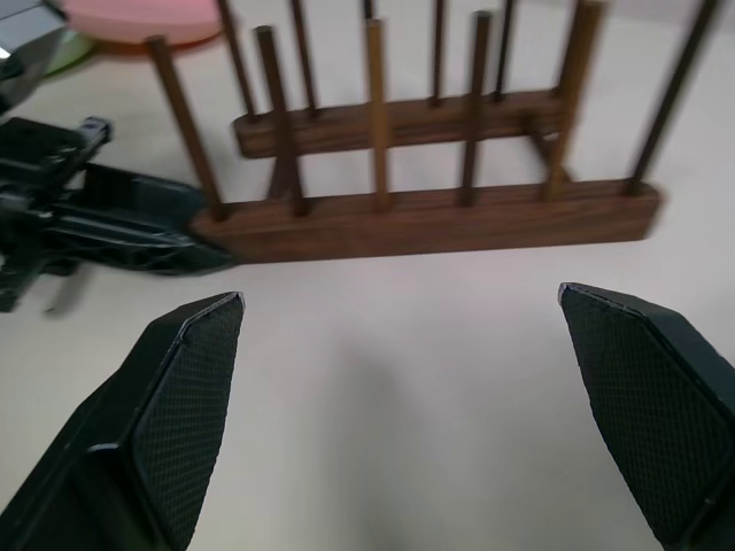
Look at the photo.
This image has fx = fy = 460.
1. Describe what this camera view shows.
A brown wooden rack with upright pegs sits on a white surface, with dark gripper fingers in the foreground, another black gripper at the left, and pink and green items at the top left.
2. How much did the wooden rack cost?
Can't tell from the photo.
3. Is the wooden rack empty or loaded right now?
The rack is empty, with nothing standing between its pegs.
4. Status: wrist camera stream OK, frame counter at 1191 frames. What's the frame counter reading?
1191 frames.
5. What is the distance between the camera and the rack seen at (438, 218)? Reply in plain English.
That's 0.199 m.
